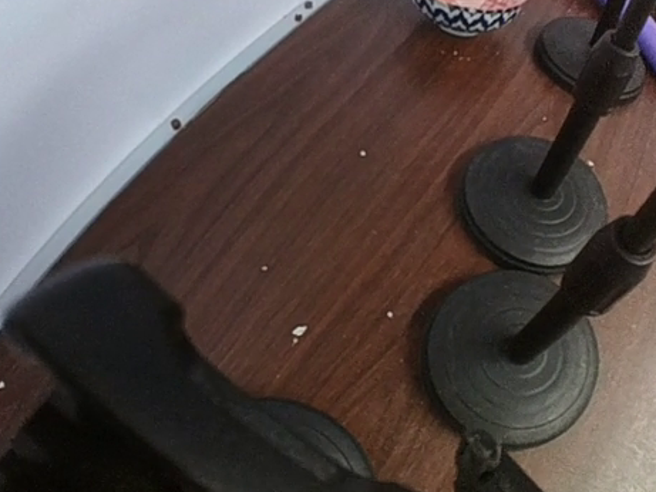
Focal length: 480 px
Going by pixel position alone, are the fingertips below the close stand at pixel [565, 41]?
Yep.
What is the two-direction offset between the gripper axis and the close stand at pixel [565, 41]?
You'd move 21.0 cm right and 6.7 cm up.
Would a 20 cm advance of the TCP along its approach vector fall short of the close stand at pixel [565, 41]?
Yep.
